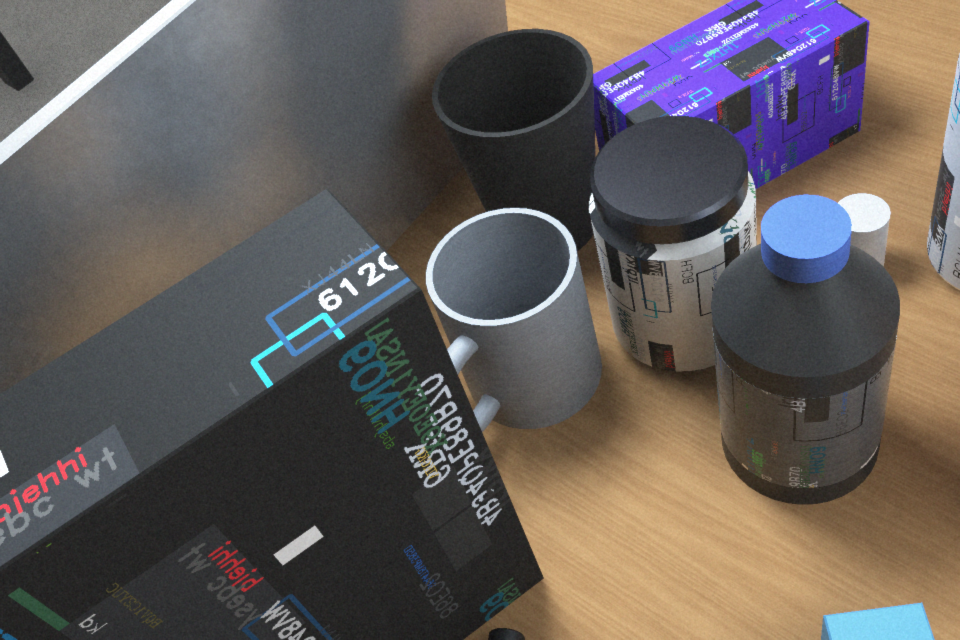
The bottle is roughly 6 cm across.
